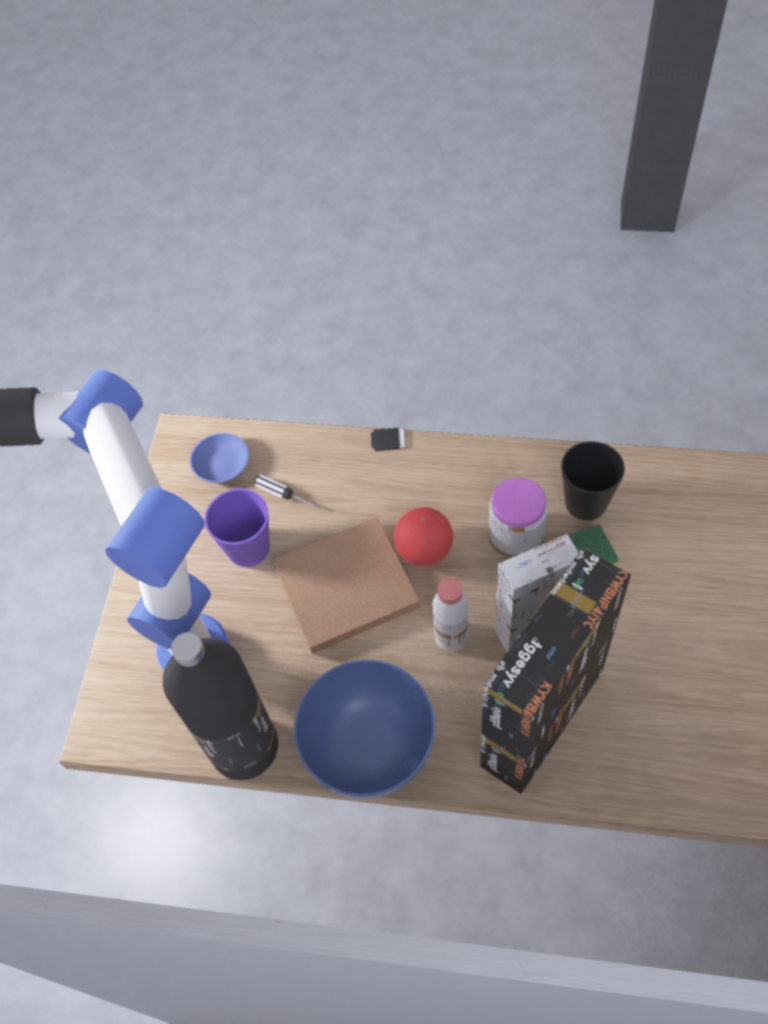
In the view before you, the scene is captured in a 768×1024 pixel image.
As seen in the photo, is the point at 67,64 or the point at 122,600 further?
the point at 67,64

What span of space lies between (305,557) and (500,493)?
27.8cm

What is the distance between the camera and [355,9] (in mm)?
3432

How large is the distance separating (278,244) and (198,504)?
5.242 feet

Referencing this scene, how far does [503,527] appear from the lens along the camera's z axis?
4.412 feet

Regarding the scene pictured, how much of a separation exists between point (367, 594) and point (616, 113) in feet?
7.42

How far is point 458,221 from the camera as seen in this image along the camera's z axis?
2.90m

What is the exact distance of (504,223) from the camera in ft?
9.47

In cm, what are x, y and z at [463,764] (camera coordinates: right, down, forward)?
(9.7, 30.8, 126.9)

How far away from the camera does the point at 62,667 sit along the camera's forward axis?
229.0cm

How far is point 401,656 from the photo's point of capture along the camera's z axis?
53.05 inches

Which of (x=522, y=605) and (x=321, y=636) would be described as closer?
(x=522, y=605)

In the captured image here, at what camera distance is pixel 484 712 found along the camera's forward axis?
1.10 m

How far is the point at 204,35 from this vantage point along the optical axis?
341.6cm

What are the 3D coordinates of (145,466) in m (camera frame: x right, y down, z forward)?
(-0.257, -0.049, 1.120)

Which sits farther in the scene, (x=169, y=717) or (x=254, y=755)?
(x=169, y=717)

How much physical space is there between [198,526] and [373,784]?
1.334 feet
